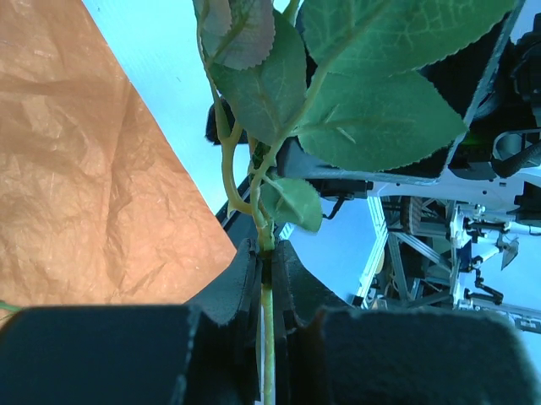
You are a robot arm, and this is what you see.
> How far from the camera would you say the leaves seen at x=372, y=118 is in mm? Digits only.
93
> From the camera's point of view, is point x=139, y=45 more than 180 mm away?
yes
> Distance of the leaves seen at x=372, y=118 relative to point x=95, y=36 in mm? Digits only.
314
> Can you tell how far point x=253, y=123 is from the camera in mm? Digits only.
101
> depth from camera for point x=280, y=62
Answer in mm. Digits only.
90
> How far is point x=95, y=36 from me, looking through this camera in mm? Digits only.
303
